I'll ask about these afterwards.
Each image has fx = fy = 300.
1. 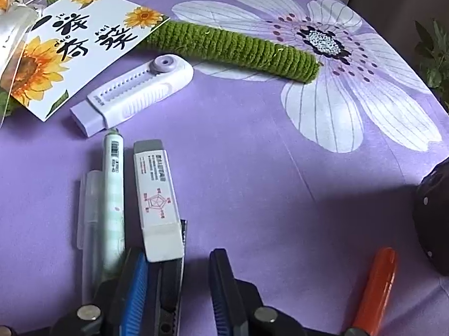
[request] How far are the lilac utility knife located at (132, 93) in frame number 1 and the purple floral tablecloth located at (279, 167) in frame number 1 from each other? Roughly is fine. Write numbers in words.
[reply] Four inches.
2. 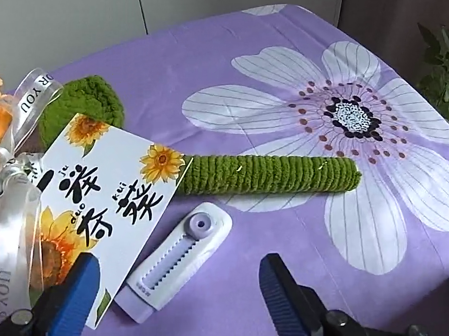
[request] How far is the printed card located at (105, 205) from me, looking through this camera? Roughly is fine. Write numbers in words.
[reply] Six inches.
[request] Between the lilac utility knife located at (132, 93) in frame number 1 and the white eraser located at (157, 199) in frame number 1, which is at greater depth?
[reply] The lilac utility knife.
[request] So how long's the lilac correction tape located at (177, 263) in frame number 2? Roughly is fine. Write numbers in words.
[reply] Three inches.
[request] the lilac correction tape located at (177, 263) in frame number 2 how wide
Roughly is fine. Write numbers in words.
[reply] One inch.
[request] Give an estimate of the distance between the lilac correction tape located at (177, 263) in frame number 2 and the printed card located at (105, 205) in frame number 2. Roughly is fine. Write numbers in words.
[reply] Two inches.
